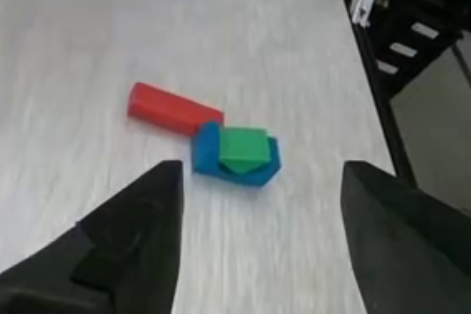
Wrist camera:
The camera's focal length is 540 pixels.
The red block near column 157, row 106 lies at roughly 0.401 m from the camera.
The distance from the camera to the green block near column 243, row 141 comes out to 0.392 m.
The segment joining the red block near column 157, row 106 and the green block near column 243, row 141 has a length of 0.069 m.
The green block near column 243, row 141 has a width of 0.035 m.
